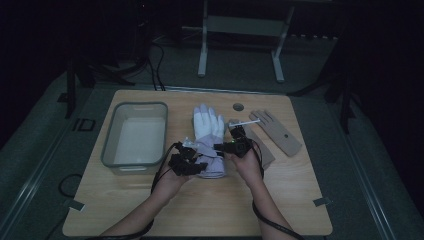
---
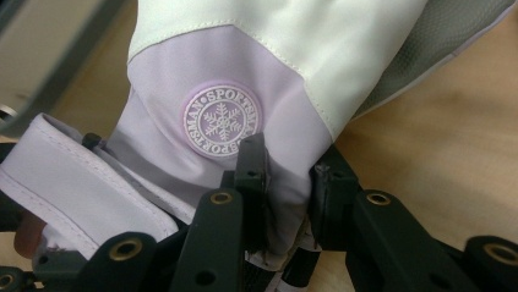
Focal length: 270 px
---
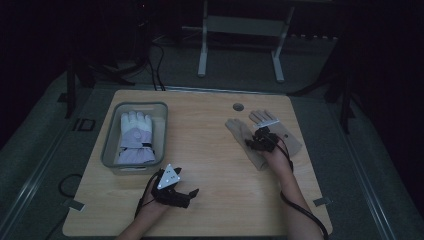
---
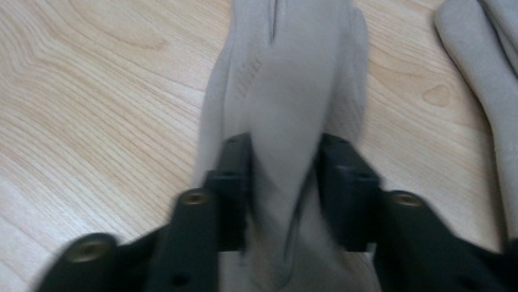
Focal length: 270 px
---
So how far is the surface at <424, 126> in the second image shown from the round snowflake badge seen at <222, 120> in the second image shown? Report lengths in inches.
5 in.
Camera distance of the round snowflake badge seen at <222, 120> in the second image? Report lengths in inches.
4 in.
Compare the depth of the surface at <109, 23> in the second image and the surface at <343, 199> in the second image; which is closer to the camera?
The surface at <343, 199> in the second image.
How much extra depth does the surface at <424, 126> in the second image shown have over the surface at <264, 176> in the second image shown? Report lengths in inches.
3 in.
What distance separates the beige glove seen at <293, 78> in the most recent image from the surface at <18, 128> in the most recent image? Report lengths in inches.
5 in.
